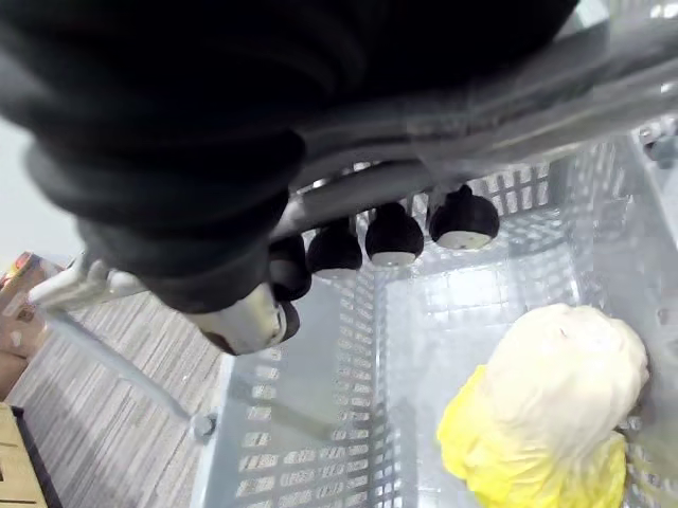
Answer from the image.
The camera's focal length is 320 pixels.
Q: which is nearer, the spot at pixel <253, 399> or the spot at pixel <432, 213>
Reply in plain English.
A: For the spot at pixel <253, 399> versus the spot at pixel <432, 213>, closer to the camera is the spot at pixel <432, 213>.
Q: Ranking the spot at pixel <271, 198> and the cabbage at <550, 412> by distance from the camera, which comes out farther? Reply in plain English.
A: Of the spot at pixel <271, 198> and the cabbage at <550, 412>, the more distant from the viewpoint is the cabbage at <550, 412>.
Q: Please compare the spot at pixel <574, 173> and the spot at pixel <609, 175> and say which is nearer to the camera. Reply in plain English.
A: Of the spot at pixel <574, 173> and the spot at pixel <609, 175>, nearest the camera position is the spot at pixel <609, 175>.
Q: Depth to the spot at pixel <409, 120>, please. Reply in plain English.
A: Seen from the camera, the spot at pixel <409, 120> lies at a depth of 6.9 centimetres.
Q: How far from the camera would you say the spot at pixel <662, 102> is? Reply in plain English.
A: In camera coordinates, the spot at pixel <662, 102> has a depth of 6.0 centimetres.
